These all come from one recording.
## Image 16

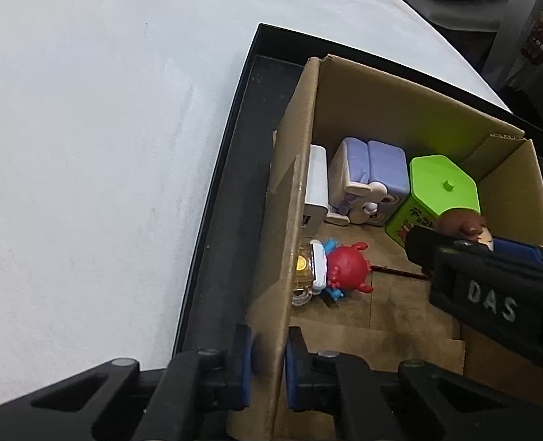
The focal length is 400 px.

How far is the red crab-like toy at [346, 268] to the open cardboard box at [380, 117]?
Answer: They're about 9.2 centimetres apart.
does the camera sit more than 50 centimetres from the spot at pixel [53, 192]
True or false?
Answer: False.
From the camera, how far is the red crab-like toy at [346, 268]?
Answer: I'd estimate 21.7 centimetres.
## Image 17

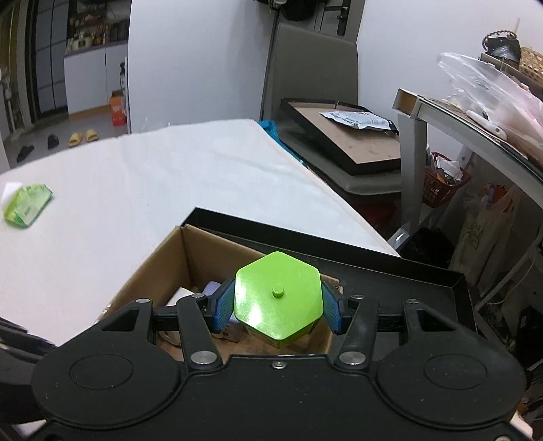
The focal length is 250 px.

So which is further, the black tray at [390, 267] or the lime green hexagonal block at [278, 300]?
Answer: Probably the black tray.
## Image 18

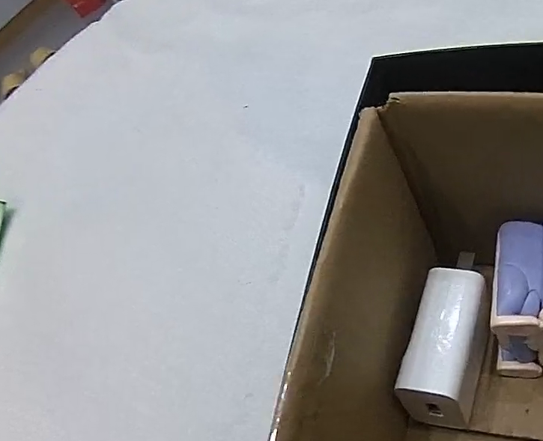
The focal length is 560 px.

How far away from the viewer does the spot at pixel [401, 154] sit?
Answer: The spot at pixel [401, 154] sits about 17.3 centimetres away.
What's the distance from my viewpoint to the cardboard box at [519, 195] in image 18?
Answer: About 16.7 centimetres from the camera.
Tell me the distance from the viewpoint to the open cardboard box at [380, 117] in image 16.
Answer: Close to 22.5 centimetres.
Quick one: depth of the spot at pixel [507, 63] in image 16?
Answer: The camera is 55.5 centimetres from the spot at pixel [507, 63] in image 16.
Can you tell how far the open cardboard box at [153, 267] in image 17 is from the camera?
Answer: 18.3 centimetres, roughly.
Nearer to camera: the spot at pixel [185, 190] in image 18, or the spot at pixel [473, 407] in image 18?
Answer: The nearer one is the spot at pixel [473, 407] in image 18.
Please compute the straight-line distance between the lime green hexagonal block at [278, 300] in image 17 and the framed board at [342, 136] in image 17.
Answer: It comes to 67.2 centimetres.
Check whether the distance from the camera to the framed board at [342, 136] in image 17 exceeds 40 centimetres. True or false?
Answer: True.
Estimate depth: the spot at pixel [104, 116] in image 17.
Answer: It's about 181.5 centimetres away.
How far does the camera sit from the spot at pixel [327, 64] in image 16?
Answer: The depth is 19.8 centimetres.
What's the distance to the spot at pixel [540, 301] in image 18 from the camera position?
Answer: Roughly 15.3 centimetres from the viewpoint.
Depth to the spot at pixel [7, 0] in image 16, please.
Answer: About 30.2 centimetres from the camera.
